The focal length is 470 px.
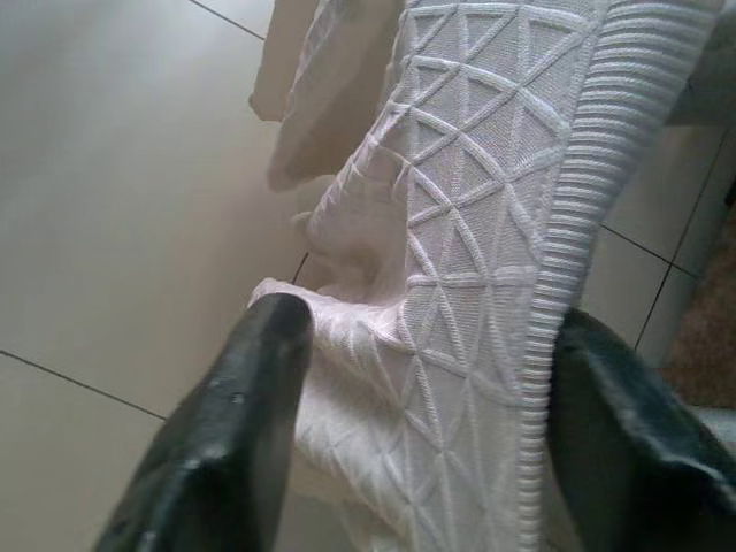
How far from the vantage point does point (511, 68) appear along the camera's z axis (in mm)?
89

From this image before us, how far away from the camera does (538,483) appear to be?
0.251ft

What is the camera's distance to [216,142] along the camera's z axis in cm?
63.1

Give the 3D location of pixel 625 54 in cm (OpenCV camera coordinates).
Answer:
(4.2, -3.6, 7.4)

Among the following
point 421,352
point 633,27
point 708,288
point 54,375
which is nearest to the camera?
point 633,27

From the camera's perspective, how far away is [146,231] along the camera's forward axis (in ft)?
2.022

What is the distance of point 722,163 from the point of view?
0.867 meters

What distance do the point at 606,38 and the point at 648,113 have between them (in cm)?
1.4

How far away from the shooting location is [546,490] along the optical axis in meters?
0.076

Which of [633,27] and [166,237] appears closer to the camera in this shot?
[633,27]

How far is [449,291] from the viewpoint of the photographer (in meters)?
0.098

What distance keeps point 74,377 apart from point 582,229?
0.686 metres

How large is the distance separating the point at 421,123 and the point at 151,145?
60.2 cm

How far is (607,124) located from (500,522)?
0.239ft

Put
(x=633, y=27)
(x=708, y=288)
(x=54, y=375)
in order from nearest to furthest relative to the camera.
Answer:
(x=633, y=27)
(x=54, y=375)
(x=708, y=288)

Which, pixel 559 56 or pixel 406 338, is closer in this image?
pixel 559 56

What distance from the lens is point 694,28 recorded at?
2.91 inches

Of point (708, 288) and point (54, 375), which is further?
point (708, 288)

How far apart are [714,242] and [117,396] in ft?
3.417

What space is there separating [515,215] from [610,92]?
0.025 m

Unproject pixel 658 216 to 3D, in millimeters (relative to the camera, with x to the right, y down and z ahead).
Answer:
(540, -108, 844)

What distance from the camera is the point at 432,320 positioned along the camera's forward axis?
101 millimetres

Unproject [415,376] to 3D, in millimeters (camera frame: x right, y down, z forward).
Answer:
(11, 23, 105)
